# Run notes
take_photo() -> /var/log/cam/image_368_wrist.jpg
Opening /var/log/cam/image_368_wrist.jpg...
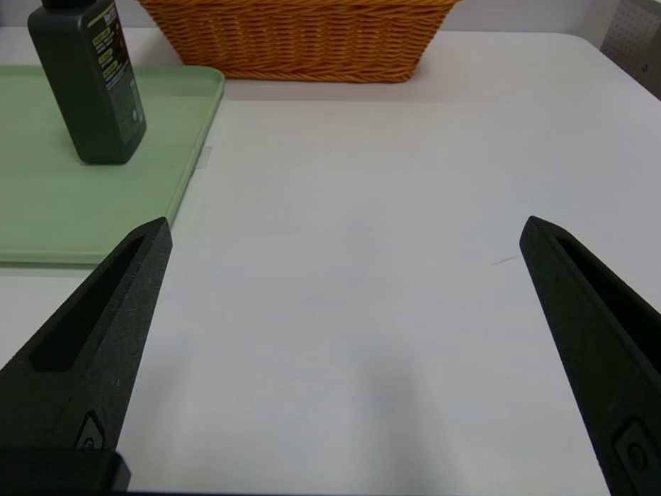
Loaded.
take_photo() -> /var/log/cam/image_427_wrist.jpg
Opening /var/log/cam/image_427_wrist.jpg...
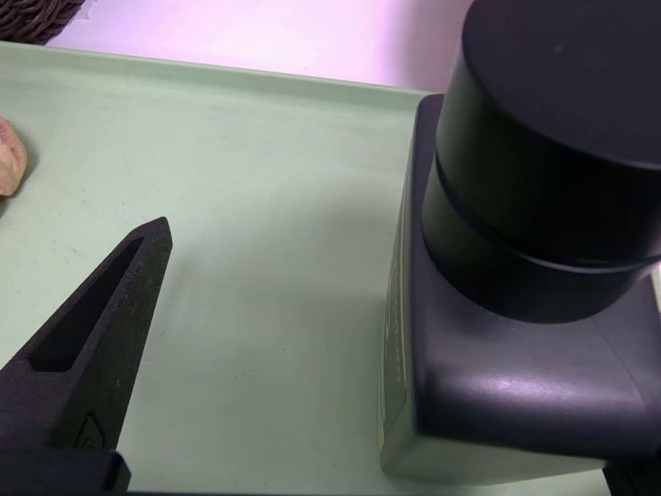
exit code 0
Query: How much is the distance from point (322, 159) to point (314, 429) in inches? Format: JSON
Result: {"value_in": 4.7}
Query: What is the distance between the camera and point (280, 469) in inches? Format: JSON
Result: {"value_in": 6.0}
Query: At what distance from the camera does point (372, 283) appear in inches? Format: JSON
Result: {"value_in": 7.3}
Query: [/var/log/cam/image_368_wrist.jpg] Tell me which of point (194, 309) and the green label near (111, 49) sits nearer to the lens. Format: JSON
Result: {"value": "point (194, 309)"}
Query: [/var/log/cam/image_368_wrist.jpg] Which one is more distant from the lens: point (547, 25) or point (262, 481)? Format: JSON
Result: {"value": "point (547, 25)"}
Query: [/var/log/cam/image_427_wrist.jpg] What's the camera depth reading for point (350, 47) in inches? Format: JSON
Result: {"value_in": 10.2}
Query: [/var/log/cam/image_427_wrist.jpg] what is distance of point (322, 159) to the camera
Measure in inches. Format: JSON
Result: {"value_in": 8.6}
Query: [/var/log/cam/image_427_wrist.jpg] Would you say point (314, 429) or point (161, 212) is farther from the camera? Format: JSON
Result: {"value": "point (161, 212)"}
